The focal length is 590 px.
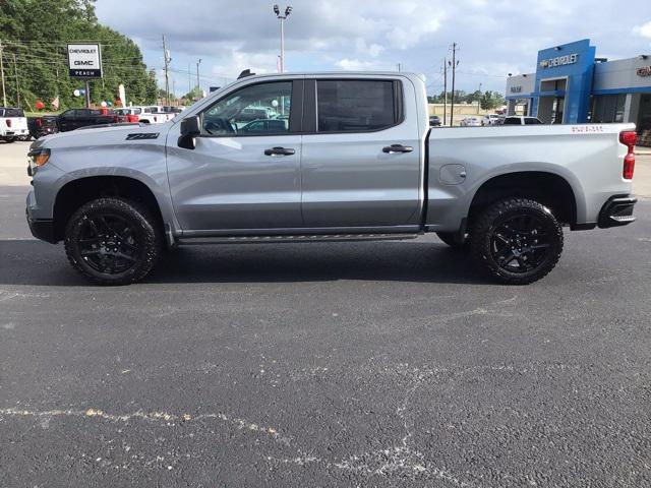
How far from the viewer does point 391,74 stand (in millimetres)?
5480

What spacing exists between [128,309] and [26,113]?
80822mm

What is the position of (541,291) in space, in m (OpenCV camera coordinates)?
(2.01, 0.44, 5.46)

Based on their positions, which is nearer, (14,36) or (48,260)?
(48,260)

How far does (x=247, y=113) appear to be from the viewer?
534cm

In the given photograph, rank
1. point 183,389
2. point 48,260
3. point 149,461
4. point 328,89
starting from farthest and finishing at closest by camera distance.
1. point 48,260
2. point 328,89
3. point 183,389
4. point 149,461

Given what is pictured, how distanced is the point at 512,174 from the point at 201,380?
3.46 meters

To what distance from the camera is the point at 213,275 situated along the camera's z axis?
6012 mm

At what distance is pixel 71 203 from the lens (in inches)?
219

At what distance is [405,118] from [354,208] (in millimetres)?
944

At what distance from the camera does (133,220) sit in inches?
209

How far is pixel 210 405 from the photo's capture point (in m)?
3.33

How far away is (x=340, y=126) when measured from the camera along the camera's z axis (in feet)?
17.5

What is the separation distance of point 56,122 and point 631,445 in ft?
110

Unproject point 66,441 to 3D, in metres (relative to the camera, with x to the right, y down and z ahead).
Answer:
(-1.31, 1.00, 2.97)

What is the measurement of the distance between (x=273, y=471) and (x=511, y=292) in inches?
134

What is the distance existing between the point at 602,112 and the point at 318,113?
36.3 metres

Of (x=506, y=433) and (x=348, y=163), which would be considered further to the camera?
(x=348, y=163)

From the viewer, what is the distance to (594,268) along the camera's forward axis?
6.23 metres

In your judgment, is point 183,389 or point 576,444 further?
point 183,389

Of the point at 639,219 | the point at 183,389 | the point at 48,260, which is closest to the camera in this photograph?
the point at 183,389

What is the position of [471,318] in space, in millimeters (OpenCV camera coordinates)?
(1176, 602, 4734)

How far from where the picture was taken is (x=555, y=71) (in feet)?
133
